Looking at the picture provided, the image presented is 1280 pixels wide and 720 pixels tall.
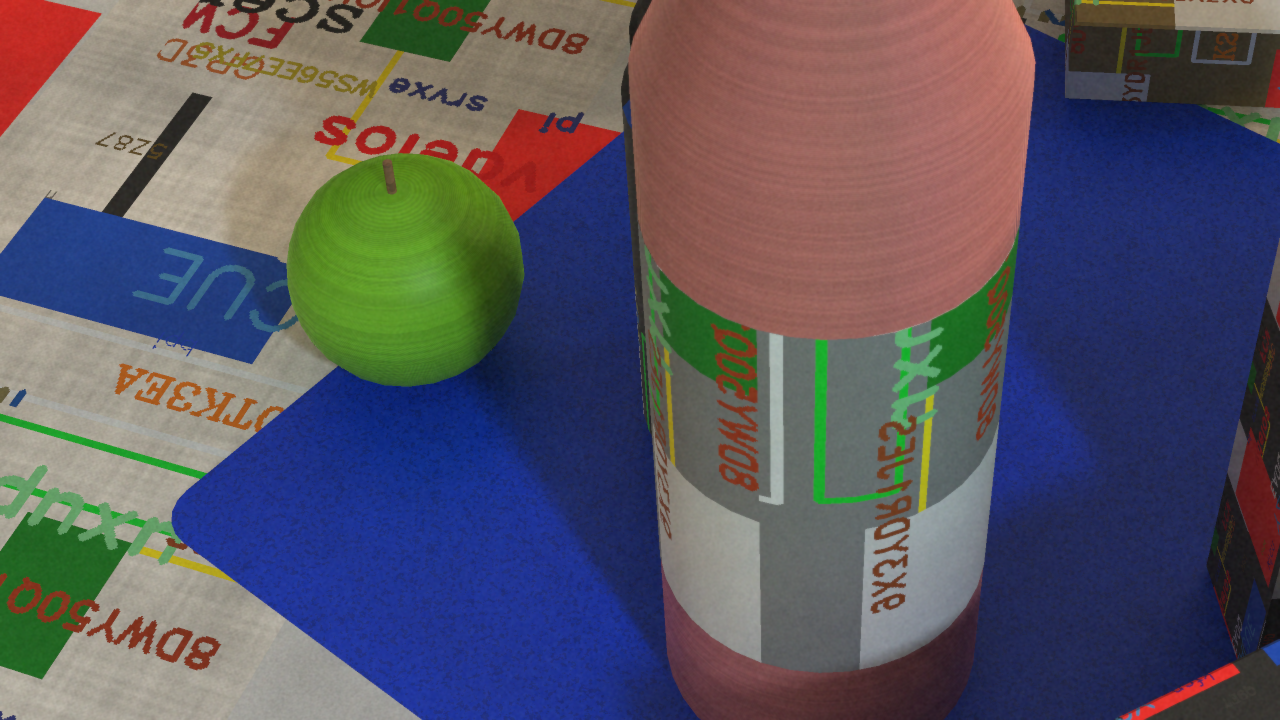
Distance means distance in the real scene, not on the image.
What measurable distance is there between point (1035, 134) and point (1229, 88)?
0.194ft

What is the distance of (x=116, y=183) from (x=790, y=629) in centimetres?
29.0

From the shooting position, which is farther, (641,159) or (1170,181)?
(1170,181)

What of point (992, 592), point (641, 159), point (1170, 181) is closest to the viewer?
point (641, 159)

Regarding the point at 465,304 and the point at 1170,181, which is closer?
the point at 465,304

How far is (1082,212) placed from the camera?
665 mm

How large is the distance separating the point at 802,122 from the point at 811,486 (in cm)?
9.4

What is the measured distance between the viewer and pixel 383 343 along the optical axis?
0.597m

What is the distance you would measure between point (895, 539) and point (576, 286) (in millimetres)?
195

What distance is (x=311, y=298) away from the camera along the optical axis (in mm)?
600

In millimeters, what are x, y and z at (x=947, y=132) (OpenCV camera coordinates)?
(54, -40, 407)

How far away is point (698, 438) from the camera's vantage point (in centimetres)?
47.3

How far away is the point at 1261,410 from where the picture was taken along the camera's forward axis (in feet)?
1.699

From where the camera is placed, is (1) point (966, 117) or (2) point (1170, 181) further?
(2) point (1170, 181)

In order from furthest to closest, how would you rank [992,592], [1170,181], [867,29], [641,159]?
[1170,181] → [992,592] → [641,159] → [867,29]

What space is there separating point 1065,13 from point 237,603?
0.320m

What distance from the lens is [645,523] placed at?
1.957ft

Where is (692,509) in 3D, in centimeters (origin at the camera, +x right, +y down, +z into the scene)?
(1.1, 3.2, 49.4)

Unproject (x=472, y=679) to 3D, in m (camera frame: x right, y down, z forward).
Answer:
(-0.041, 0.078, 0.567)

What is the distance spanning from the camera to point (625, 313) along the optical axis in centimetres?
64.7

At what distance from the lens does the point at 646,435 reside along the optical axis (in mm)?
616

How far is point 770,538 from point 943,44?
0.126 meters

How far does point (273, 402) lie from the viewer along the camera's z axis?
63.1 centimetres
